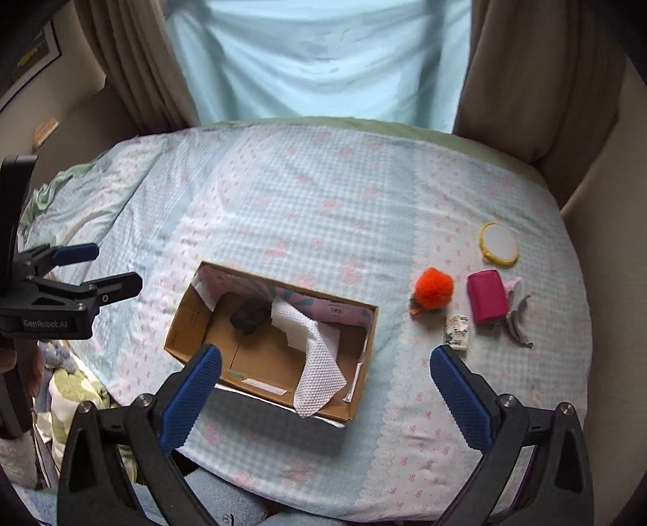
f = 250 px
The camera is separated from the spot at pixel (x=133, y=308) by 0.491 meters.
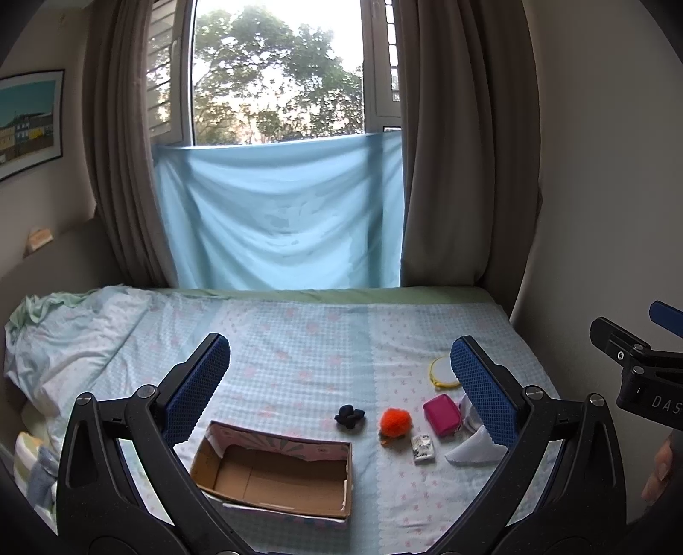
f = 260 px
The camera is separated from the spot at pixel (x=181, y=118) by 0.995 meters.
